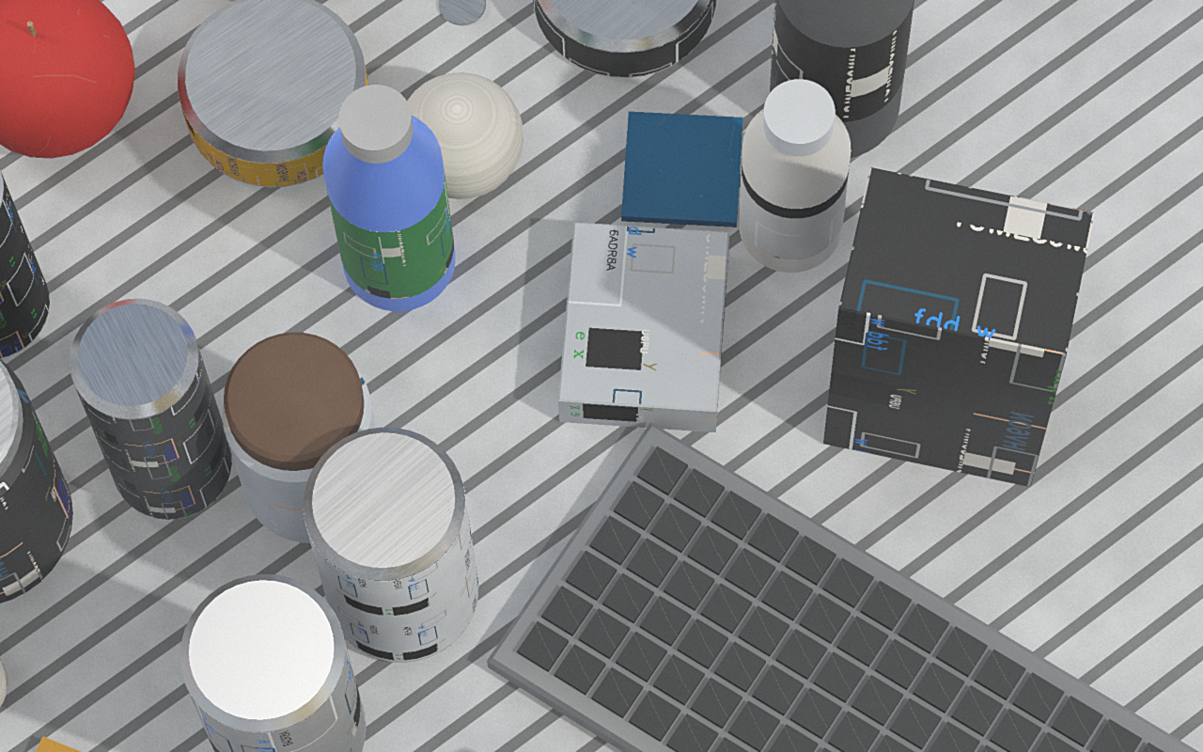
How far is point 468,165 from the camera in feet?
5.42

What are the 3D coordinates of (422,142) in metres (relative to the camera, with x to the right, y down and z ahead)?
(-0.075, -0.098, 1.571)

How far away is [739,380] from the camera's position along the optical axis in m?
1.66

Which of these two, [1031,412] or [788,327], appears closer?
[1031,412]

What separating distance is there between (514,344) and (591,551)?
109 millimetres

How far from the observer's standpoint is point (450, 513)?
1511 millimetres

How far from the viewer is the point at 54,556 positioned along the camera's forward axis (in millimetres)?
1620

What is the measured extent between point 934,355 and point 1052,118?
222 mm

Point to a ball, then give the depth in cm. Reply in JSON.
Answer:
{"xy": [471, 131], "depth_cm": 164.7}

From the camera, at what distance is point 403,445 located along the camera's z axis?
59.93 inches

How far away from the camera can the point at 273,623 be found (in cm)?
149.6

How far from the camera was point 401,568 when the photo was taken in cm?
150.4

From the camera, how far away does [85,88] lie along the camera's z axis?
1650 millimetres

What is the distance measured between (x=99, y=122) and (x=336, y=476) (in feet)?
0.80

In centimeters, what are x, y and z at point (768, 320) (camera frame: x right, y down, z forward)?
(7.5, -2.5, 167.1)

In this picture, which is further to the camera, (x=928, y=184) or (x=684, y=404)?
(x=684, y=404)

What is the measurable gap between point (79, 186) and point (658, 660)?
350 mm
